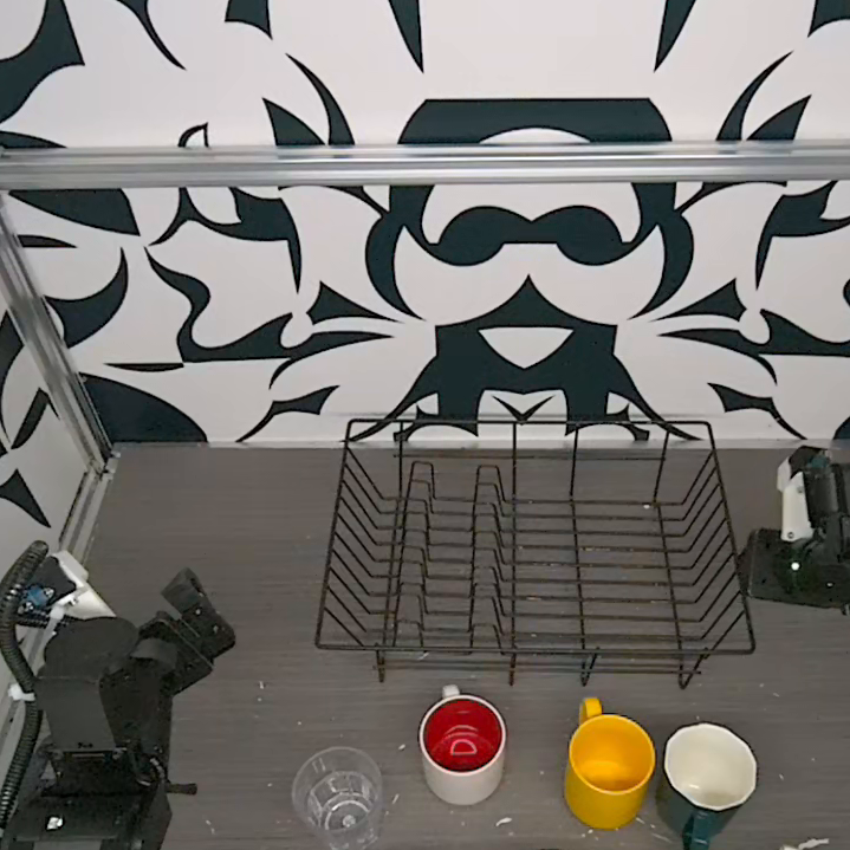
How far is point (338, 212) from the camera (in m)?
1.019
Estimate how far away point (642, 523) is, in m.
1.133
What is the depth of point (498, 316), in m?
1.129
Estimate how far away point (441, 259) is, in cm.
106.7
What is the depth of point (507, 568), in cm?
107.2
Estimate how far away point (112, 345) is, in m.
1.152
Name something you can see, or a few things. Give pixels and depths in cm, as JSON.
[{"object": "clear glass tumbler", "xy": [337, 796], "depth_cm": 91.0}, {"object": "dark green mug white inside", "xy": [706, 766], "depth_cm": 85.9}, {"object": "white mug red inside", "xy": [461, 738], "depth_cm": 93.7}, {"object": "yellow mug", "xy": [610, 763], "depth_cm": 91.4}, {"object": "black wire dish rack", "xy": [512, 540], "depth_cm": 110.3}]
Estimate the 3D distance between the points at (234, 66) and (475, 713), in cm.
68.5
